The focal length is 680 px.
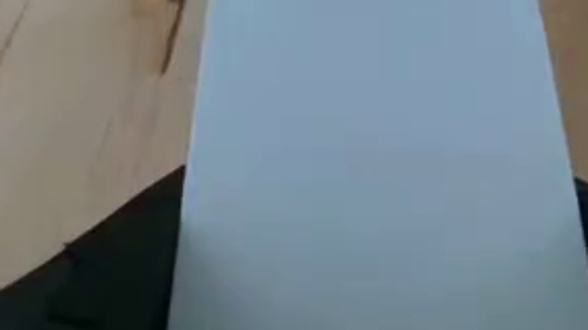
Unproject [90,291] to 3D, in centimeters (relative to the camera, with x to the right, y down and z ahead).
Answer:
(-1.9, 1.2, 6.7)

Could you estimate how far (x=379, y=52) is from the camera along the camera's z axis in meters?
0.09

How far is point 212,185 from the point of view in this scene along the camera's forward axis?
0.274 feet

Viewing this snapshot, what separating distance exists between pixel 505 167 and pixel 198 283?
0.127 feet

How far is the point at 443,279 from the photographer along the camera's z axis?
7.6 centimetres

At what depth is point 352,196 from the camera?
8.0 centimetres

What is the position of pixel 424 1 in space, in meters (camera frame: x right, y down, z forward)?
(0.018, -0.023, 0.092)

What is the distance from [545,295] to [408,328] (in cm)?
1.6

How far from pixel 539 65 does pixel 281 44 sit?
0.04 m

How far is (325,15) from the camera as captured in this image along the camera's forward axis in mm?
93

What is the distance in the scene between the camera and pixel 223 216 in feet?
0.27

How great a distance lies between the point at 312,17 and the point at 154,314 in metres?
0.04

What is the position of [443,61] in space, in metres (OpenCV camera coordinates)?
(0.020, -0.014, 0.088)

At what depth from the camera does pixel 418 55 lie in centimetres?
8.8

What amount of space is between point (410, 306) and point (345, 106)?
2.6 cm

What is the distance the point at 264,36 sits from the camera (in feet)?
0.30

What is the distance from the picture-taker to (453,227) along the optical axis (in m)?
0.08

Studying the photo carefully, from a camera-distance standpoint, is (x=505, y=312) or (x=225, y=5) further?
(x=225, y=5)
